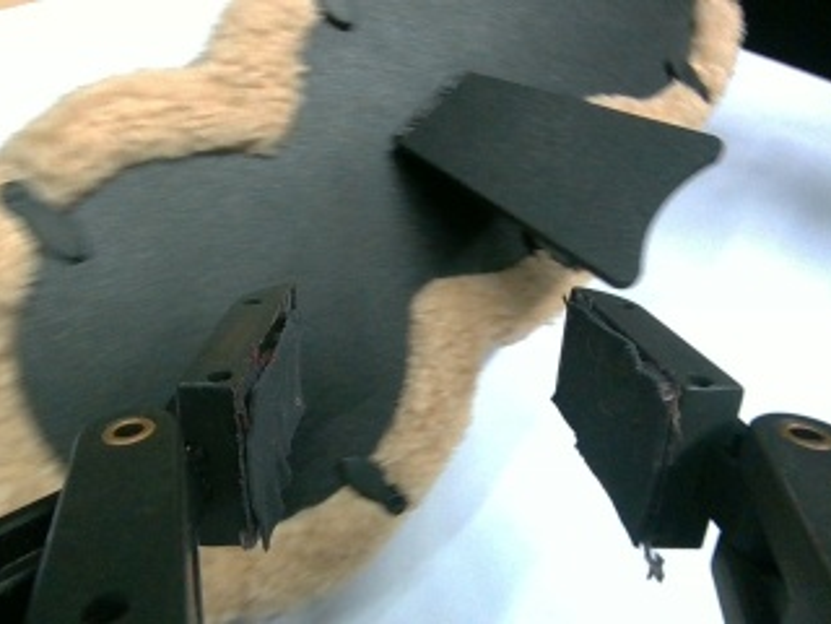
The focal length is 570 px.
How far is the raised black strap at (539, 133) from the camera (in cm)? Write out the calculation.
Physical size ≈ 6.2 cm
Endpoints: (458, 80), (659, 211)
Size in pixels = √((659 - 458)² + (211 - 80)²) = 240 px
Distance = focal length · physical size / size in pixels = 570 · 6.2 / 240 = 14.7 cm
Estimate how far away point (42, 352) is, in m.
0.11
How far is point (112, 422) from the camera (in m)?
0.07
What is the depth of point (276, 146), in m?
0.13
